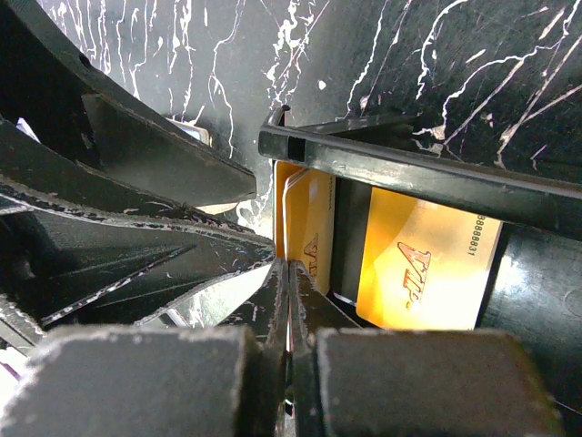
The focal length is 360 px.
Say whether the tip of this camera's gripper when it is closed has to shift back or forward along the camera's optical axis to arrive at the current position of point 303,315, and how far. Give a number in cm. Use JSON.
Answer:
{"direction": "back", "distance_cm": 6.2}

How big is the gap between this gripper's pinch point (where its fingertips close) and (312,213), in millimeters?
25

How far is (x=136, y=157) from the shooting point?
14.3 cm

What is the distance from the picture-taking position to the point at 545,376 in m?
0.150

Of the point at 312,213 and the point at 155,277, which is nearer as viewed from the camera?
the point at 155,277

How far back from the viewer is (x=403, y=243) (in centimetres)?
15.9

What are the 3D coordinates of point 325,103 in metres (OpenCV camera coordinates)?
(0.016, -0.063, 0.189)

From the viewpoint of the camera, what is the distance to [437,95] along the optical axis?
0.494 ft

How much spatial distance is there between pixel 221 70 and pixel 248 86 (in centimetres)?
2.8

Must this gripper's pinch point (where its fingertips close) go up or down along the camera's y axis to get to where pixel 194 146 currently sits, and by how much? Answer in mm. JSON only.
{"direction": "up", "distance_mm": 51}

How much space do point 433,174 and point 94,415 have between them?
0.264 ft

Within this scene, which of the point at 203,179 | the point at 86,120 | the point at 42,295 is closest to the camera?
the point at 42,295

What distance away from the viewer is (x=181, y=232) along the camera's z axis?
111 mm

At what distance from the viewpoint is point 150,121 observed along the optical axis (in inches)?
5.33

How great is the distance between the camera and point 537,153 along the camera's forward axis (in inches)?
5.25

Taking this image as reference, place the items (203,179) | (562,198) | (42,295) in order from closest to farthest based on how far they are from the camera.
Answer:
(562,198), (42,295), (203,179)

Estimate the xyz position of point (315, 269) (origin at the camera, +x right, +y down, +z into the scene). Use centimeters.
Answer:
(1.0, 2.3, 17.2)

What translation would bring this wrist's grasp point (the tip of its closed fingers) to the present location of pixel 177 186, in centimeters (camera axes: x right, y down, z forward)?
(-5.0, -3.5, 0.9)

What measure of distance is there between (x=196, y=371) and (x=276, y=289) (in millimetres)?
75

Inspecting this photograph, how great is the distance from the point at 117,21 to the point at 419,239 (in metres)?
0.307

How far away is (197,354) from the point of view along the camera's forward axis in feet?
0.108

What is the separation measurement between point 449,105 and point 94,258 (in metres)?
0.146

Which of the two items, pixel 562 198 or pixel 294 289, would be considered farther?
pixel 294 289

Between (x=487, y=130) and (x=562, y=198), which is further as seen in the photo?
(x=487, y=130)

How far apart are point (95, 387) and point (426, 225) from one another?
0.463 feet

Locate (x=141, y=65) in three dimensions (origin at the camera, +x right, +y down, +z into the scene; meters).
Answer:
(-0.127, -0.131, 0.294)

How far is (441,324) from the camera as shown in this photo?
158mm
